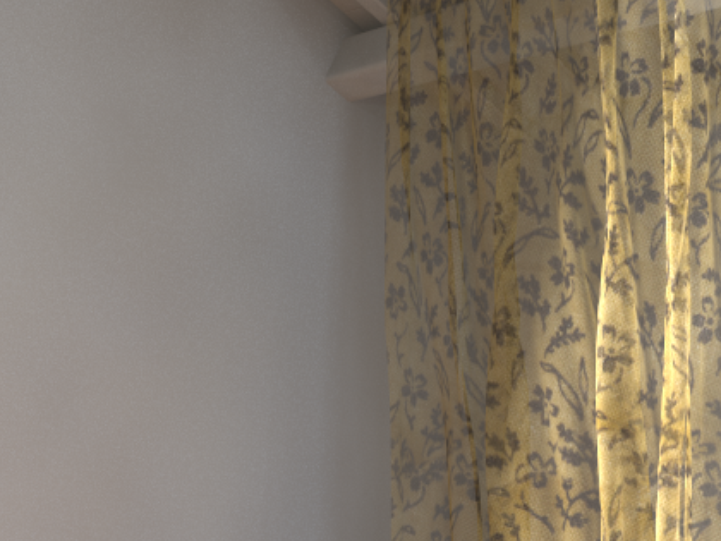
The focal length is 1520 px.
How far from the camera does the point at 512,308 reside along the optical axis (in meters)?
23.3

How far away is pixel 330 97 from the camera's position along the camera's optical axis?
17.1ft

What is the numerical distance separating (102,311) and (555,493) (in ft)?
33.7

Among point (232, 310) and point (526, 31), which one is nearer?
point (232, 310)

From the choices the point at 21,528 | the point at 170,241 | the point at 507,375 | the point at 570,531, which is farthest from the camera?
the point at 507,375

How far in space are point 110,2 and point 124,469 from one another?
142cm

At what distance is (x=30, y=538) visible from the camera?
439cm

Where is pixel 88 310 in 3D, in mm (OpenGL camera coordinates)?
(-809, -116, -4556)

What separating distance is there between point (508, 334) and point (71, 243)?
68.0 ft

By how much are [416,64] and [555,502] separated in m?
4.60

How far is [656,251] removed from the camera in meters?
14.0

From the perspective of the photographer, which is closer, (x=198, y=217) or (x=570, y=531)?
(x=198, y=217)

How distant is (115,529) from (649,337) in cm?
996

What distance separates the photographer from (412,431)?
50.7 ft

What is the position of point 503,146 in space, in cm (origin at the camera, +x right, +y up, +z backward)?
(213, 184, -2256)

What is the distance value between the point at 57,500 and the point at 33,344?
18.0 inches

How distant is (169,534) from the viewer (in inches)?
184

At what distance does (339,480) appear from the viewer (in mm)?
5108

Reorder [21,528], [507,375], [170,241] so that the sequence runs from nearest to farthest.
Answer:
[21,528] < [170,241] < [507,375]

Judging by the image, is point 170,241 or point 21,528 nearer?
point 21,528

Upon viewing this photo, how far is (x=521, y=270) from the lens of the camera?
48.7 feet

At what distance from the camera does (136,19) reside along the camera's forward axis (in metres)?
4.74

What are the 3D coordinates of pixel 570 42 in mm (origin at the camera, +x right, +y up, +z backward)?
(1892, 2055, -13583)
